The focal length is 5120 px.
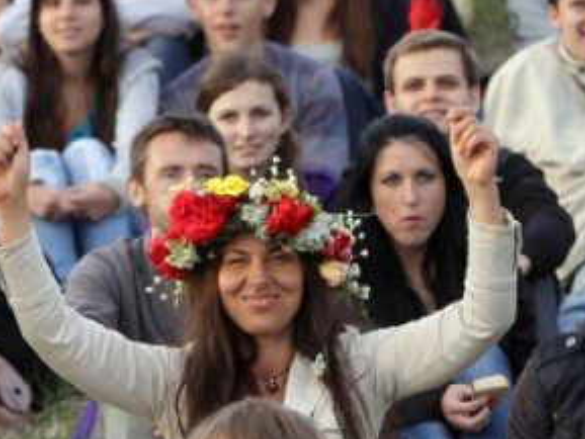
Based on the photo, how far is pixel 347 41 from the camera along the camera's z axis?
65.6ft

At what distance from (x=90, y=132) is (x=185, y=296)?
6.09 m

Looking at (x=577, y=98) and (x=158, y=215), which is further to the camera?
(x=577, y=98)

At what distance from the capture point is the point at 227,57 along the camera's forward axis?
56.0 feet

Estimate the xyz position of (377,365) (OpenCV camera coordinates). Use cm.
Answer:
(21, 36, 1263)

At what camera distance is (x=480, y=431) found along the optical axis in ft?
49.2

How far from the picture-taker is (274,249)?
40.9ft

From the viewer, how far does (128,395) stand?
12541 mm

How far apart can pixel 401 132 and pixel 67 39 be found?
3.27m

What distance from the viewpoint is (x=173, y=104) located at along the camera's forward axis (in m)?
18.7

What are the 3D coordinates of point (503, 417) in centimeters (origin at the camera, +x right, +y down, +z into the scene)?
(62, 59, 1511)

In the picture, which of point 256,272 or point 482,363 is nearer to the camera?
point 256,272

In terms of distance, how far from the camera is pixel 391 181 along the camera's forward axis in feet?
51.1

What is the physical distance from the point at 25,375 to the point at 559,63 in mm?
2375

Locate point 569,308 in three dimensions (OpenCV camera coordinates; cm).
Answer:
(93, 30, 1709)

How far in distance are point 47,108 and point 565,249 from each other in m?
3.05

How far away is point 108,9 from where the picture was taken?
1879 cm

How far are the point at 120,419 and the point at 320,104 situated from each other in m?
4.32

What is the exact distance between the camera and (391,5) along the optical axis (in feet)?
67.2

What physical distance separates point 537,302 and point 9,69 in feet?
11.4

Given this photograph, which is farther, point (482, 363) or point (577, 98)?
point (577, 98)

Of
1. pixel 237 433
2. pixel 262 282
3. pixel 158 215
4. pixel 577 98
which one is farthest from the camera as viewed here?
pixel 577 98

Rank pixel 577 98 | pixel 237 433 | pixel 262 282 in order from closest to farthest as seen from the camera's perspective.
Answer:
1. pixel 237 433
2. pixel 262 282
3. pixel 577 98
